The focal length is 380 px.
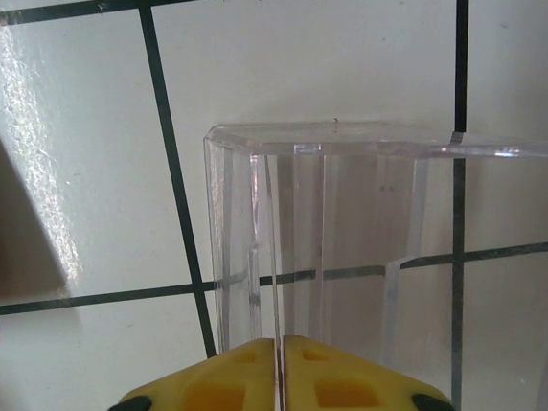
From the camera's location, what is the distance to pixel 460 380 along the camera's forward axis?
0.159 m

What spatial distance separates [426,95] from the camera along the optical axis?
0.128 metres

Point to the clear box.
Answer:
(348, 232)

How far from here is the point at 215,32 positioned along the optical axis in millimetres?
121

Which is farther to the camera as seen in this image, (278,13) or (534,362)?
(534,362)

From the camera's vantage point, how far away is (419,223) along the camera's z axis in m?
0.140

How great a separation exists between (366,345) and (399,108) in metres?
0.093

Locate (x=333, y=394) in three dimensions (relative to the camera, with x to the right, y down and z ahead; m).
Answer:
(0.011, 0.035, 0.070)

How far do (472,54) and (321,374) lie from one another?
11.3 centimetres

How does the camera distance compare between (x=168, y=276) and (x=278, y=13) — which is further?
(x=168, y=276)

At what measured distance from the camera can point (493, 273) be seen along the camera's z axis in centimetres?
14.6

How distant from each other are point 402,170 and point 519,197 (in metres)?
0.046

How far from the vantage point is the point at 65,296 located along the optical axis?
144mm

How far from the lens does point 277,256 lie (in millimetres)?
139

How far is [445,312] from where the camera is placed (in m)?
0.150

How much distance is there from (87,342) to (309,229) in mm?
101

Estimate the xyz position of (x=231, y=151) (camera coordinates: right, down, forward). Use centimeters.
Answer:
(-1.5, -1.8, 13.0)
